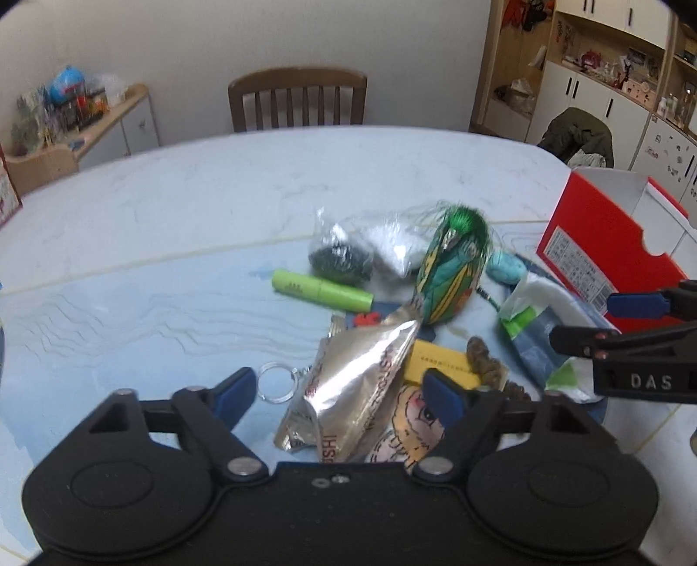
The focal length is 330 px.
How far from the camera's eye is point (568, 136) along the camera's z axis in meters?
1.145

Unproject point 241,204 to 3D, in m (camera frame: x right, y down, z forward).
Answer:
(-0.114, -0.106, 0.346)

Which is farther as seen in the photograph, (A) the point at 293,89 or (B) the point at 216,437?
(A) the point at 293,89

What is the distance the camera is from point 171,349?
220 millimetres

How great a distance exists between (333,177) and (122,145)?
0.685 metres

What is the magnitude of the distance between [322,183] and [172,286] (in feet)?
0.705

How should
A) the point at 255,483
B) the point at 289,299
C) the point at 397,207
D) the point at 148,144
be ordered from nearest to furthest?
the point at 255,483 < the point at 289,299 < the point at 397,207 < the point at 148,144

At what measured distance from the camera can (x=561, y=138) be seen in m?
1.199

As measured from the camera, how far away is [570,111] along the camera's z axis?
114.4cm

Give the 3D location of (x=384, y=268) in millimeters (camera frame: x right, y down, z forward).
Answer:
(31, -22, 240)

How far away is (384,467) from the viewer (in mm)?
61

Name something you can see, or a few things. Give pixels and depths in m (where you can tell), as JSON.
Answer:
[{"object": "silver foil pouch", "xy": [357, 383], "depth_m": 0.147}, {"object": "key ring", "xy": [274, 385]}, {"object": "blue mat", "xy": [130, 314], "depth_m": 0.239}, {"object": "lime tube", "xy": [322, 291], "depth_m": 0.246}]

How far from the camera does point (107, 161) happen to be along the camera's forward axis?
0.573 meters

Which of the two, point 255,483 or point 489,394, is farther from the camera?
point 489,394

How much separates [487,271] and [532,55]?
2819 mm

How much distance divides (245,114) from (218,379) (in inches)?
39.35

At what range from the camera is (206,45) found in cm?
75.9

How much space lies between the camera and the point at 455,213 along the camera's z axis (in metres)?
0.213
